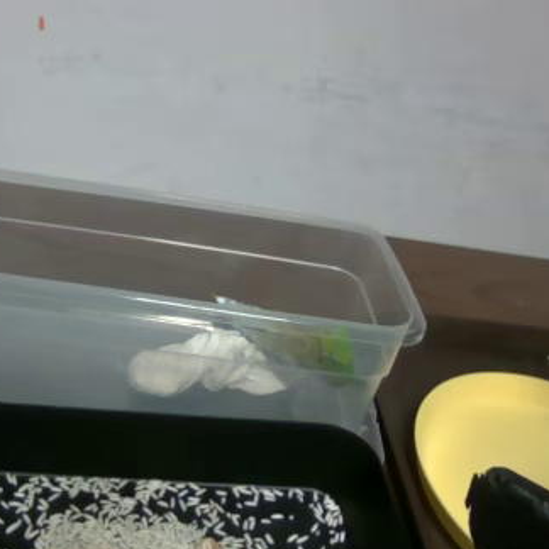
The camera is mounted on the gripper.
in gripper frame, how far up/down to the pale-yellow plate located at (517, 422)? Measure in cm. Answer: down by 15.5 cm
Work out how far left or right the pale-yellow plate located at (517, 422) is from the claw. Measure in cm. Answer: right by 19.5 cm
